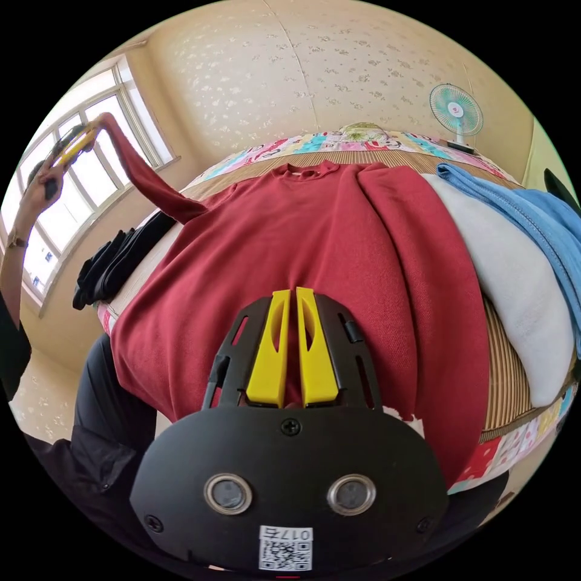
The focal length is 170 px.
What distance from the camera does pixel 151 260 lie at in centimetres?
40.4

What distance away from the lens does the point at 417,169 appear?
34.5cm

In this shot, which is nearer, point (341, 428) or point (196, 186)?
point (341, 428)

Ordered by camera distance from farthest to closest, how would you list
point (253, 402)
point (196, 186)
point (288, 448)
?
point (196, 186) > point (253, 402) > point (288, 448)

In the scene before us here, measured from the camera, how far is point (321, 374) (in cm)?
6.7

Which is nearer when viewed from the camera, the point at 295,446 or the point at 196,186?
the point at 295,446

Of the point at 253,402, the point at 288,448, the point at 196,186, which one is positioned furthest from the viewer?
the point at 196,186

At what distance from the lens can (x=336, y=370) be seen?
68mm

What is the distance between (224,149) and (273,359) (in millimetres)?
2253

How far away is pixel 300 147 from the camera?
79.9 cm

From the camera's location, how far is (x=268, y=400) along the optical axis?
0.192 feet

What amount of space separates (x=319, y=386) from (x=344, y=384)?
0.011 metres

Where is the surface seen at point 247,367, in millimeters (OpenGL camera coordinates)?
(-19, -31, -69)

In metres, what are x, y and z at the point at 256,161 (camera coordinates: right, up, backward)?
(-0.202, 0.807, -0.812)

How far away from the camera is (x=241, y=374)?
66 millimetres

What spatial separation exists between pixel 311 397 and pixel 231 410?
3.0cm

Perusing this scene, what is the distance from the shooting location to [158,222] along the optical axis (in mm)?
487

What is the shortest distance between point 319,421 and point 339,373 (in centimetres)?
2.5

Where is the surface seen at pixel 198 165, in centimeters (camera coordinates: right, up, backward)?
(-113.6, 160.9, -152.7)

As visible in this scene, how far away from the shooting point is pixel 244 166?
798mm

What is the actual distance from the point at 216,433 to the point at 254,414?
14 millimetres

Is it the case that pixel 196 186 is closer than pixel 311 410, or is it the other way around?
pixel 311 410
